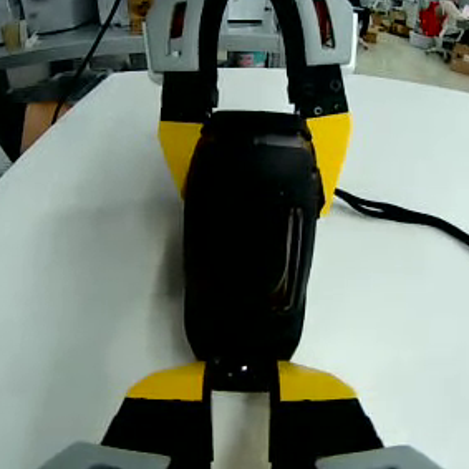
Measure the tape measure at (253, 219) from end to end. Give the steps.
True size ≈ 9.0 cm
Edge pixels: (253, 111), (253, 363)
Size in the image = 363 - 111 = 252 px
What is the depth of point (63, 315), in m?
0.15
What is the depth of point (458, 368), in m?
0.13
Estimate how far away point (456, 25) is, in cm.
364.2
